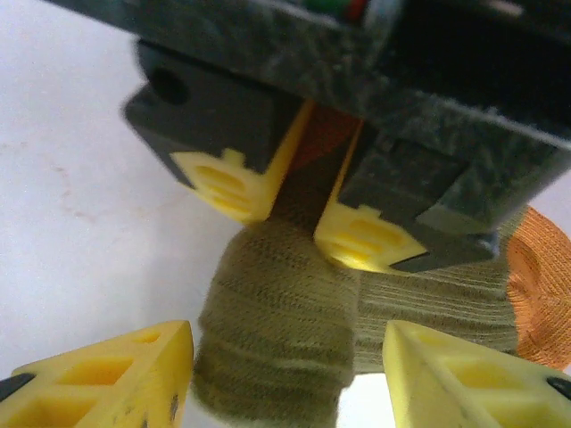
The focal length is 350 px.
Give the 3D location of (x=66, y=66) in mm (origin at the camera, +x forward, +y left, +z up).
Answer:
(121, 76, 51)

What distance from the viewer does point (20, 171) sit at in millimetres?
110

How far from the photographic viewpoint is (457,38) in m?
0.035

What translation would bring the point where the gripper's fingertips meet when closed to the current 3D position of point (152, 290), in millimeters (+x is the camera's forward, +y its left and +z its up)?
(21, 45, 9)

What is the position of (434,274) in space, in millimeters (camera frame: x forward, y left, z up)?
(139, -60, -24)

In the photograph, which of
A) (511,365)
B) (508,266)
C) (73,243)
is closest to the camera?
(511,365)

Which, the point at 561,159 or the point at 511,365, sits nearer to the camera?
the point at 561,159

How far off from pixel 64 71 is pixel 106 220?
2.16 inches

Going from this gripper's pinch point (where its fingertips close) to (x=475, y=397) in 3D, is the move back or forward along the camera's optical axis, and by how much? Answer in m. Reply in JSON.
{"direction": "back", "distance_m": 0.036}

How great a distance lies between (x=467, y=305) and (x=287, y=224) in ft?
0.315

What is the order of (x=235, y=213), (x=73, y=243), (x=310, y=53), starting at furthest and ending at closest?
(x=73, y=243) > (x=235, y=213) > (x=310, y=53)

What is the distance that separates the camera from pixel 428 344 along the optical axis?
0.077 m

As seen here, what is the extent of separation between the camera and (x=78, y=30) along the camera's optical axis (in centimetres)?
12.4

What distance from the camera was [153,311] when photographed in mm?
114

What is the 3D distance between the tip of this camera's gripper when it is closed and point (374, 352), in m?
0.053

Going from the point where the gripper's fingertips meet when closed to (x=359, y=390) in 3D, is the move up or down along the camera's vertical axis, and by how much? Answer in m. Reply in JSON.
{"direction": "down", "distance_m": 0.032}

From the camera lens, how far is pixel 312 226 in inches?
3.59

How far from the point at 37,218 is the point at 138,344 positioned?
62 mm

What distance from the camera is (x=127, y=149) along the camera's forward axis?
0.121m

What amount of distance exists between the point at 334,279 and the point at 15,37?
132 millimetres

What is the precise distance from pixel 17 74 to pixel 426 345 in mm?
147

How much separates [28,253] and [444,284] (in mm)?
147

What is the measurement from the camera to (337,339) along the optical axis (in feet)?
0.296

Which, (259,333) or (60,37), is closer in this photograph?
(259,333)

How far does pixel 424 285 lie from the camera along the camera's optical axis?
0.137 metres

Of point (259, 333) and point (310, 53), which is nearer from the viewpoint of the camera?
point (310, 53)

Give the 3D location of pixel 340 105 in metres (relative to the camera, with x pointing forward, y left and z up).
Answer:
(0.039, -0.006, 0.012)
